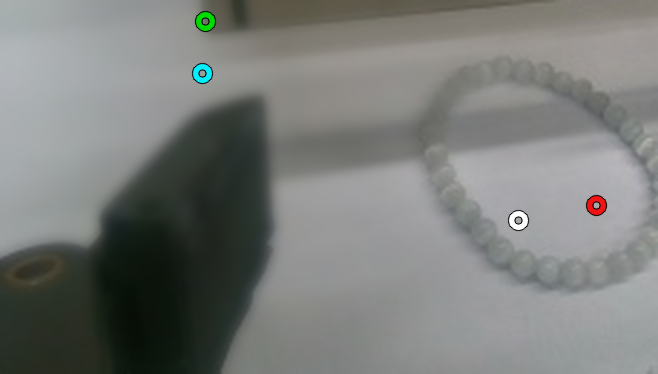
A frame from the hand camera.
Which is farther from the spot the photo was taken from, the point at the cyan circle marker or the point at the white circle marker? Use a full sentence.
Of the two, the point at the cyan circle marker and the point at the white circle marker, the farther is the point at the cyan circle marker.

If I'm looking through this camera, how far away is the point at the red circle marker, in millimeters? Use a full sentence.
The photo places the point at the red circle marker at a depth of 146 millimetres.

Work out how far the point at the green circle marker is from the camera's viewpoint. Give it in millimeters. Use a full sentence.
Measured from the camera, the point at the green circle marker is 127 millimetres away.

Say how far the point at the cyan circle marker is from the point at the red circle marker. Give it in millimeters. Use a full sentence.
A straight line from the point at the cyan circle marker to the point at the red circle marker would be 105 millimetres long.

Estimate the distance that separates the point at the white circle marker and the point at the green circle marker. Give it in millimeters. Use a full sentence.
Taking depth into account, the point at the white circle marker and the point at the green circle marker are 82 millimetres apart.

